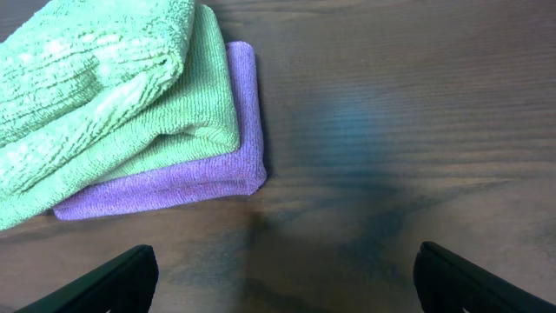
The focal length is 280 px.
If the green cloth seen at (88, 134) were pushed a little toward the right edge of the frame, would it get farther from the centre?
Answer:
No.
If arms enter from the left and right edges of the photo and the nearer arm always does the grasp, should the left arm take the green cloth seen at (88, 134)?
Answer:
Yes.
